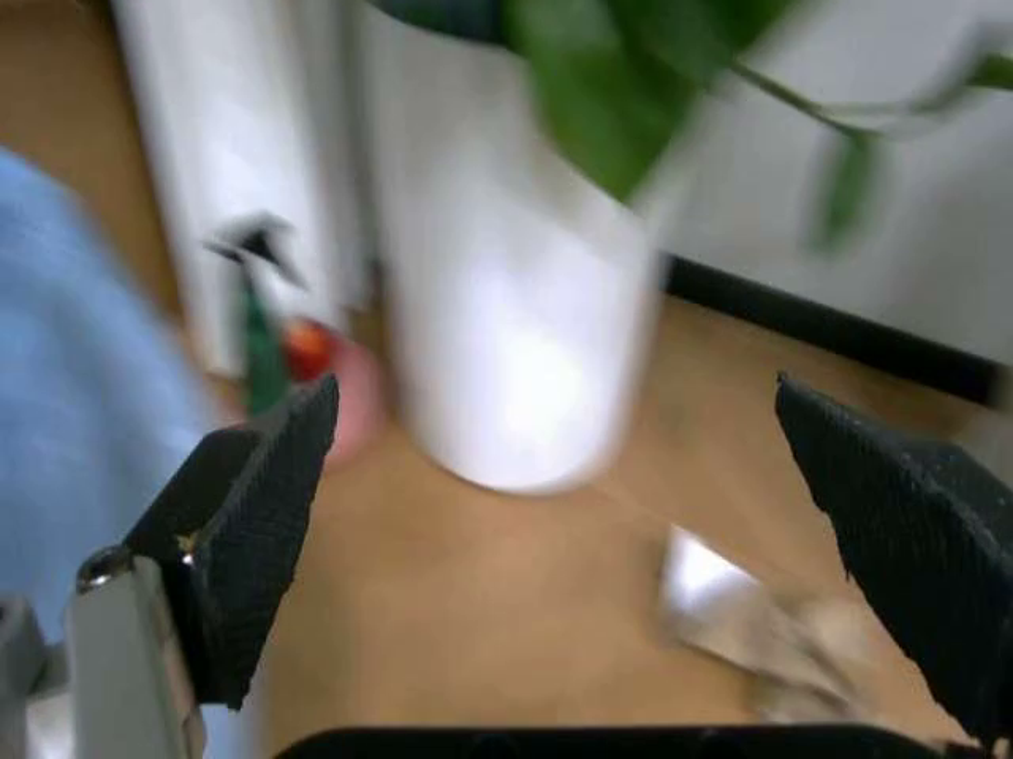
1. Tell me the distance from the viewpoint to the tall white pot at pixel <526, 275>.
506 mm
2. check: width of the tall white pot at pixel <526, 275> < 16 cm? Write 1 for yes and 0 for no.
0
